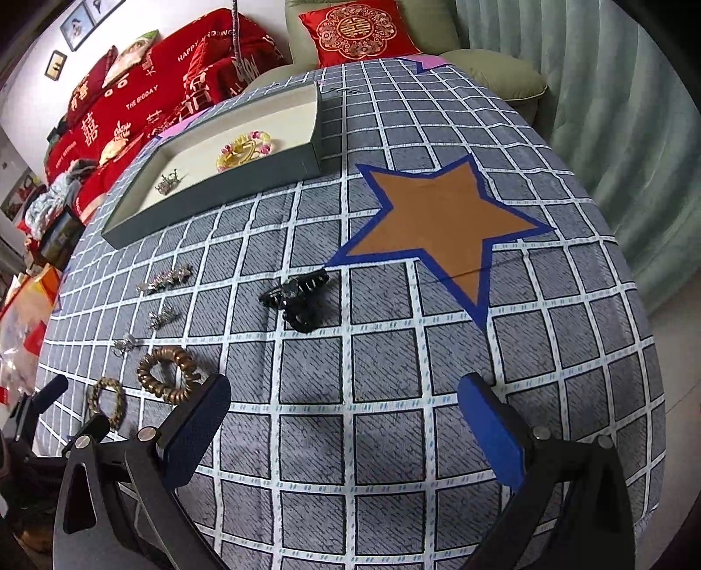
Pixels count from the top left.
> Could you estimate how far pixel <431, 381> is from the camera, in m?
0.126
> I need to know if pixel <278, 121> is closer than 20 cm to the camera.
no
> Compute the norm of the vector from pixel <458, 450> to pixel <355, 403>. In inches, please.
2.3
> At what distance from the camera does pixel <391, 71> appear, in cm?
35.1
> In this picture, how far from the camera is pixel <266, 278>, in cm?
17.6
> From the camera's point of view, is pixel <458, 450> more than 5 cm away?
yes
